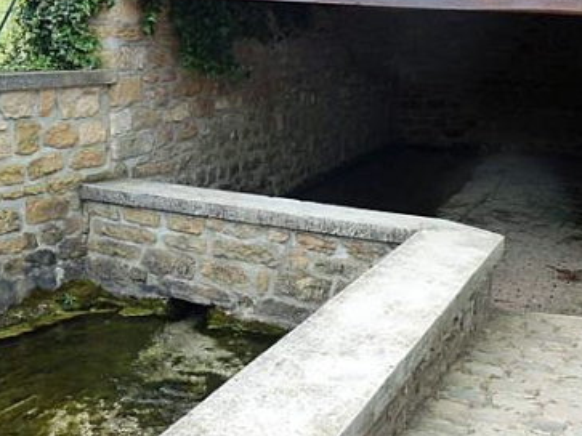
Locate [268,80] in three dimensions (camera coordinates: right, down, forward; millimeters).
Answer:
(-209, -1274, 7732)

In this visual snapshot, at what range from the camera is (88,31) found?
18.2ft

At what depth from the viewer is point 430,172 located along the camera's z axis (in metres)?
10.1

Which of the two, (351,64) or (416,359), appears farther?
(351,64)

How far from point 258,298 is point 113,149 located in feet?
5.07

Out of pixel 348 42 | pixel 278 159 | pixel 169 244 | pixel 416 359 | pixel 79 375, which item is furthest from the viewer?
pixel 348 42

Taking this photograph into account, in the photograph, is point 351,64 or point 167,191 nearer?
point 167,191

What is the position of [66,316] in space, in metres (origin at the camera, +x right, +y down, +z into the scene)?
(-1.40, 0.61, 5.31)

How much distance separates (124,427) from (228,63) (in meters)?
3.47

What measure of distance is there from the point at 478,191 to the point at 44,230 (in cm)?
519

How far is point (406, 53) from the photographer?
37.6 feet

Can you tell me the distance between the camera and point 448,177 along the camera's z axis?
9.83 meters

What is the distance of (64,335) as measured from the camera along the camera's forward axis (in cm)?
503

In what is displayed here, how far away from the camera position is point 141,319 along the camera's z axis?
5.32m

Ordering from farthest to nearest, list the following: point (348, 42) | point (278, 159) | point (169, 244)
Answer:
1. point (348, 42)
2. point (278, 159)
3. point (169, 244)

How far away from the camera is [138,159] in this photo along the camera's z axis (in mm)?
5998

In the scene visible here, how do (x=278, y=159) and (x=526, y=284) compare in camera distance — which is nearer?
(x=526, y=284)

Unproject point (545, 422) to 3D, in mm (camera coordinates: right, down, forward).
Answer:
(940, 750, 3167)

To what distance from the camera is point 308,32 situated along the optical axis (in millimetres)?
8441

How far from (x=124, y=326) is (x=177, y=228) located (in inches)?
26.7

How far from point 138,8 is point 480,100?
6.89m

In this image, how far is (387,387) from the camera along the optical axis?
8.46 ft

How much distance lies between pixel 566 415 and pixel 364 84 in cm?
756
